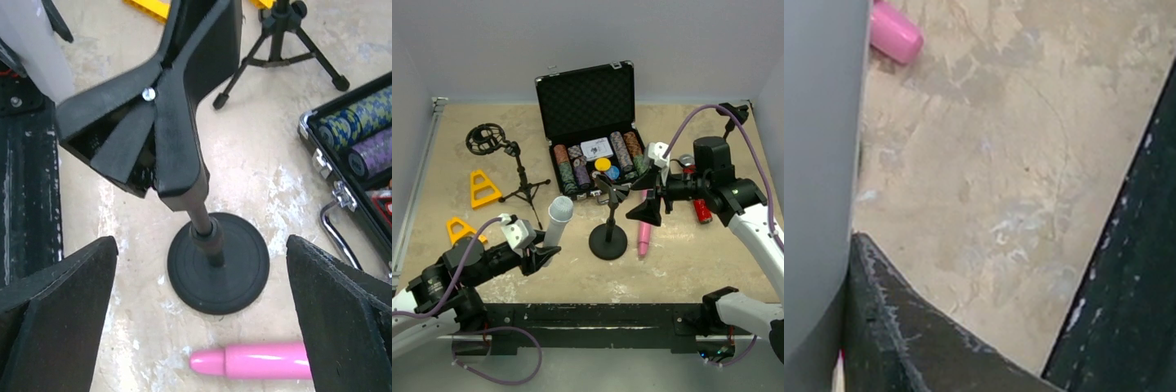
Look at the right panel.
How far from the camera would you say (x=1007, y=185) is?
1.349 ft

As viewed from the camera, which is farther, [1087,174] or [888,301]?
[1087,174]

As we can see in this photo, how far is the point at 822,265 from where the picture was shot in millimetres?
113

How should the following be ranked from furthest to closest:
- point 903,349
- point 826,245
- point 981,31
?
point 981,31 → point 826,245 → point 903,349

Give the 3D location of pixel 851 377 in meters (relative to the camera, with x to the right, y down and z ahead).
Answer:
(-0.020, 0.028, 0.123)

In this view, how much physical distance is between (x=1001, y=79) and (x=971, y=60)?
21mm

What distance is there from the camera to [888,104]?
1.369ft

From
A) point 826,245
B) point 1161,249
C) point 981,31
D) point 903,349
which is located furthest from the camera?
point 981,31

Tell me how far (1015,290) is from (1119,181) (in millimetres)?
89

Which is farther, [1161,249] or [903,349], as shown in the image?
[1161,249]

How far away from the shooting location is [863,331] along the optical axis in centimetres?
10.7

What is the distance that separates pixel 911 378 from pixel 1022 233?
1.046 ft

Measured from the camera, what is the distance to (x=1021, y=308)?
0.380 meters

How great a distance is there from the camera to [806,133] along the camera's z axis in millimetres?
93

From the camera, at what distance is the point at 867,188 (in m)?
0.390

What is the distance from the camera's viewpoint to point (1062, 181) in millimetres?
421

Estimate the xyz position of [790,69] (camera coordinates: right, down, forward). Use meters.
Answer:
(-0.021, -0.014, 0.085)

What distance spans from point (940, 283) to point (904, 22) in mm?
143

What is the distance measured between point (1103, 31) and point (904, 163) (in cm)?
15.8

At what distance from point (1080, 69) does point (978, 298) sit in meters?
0.159

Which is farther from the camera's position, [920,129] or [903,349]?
[920,129]

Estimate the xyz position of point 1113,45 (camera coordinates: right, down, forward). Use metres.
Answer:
(0.076, -0.089, 0.476)

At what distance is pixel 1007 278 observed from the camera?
1.265 ft
